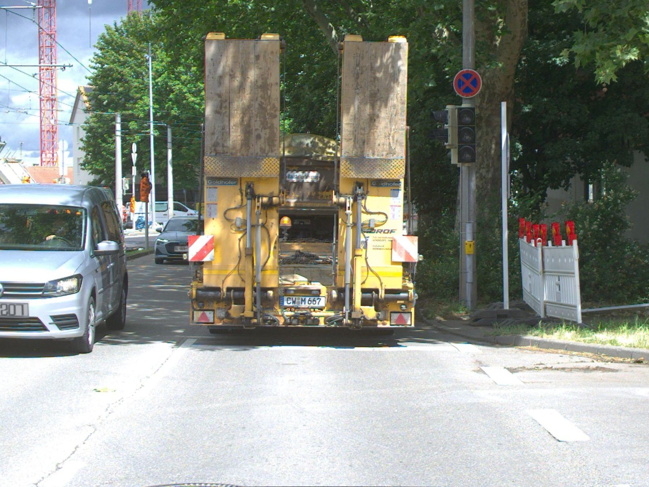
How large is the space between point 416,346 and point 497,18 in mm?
9574

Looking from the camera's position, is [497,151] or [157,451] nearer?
[157,451]

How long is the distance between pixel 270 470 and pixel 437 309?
1226 cm

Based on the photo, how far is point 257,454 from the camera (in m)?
8.69

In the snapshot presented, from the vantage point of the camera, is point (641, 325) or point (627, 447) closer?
point (627, 447)

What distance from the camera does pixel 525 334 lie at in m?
16.5

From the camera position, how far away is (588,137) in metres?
24.6

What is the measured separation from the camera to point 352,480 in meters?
7.94

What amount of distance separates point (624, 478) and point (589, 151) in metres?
17.3

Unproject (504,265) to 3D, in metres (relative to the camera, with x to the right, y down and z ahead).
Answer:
(2.78, 0.33, 21.48)

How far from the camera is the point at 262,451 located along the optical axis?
8829mm

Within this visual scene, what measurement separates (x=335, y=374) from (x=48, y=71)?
29992 millimetres

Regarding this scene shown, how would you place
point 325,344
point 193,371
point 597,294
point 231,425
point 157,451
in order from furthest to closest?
1. point 597,294
2. point 325,344
3. point 193,371
4. point 231,425
5. point 157,451

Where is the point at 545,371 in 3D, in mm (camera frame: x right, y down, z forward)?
(2113, 1211, 13284)

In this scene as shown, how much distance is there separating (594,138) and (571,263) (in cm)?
1078

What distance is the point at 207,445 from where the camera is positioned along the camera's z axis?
900 centimetres

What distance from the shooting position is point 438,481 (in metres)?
8.11

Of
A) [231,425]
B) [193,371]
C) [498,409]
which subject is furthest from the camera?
[193,371]

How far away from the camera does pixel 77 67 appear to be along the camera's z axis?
41.0m

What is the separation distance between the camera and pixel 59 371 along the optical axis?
512 inches

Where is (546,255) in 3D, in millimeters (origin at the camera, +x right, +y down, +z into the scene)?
(2952, 154, 18457)

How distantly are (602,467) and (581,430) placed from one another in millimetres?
1340
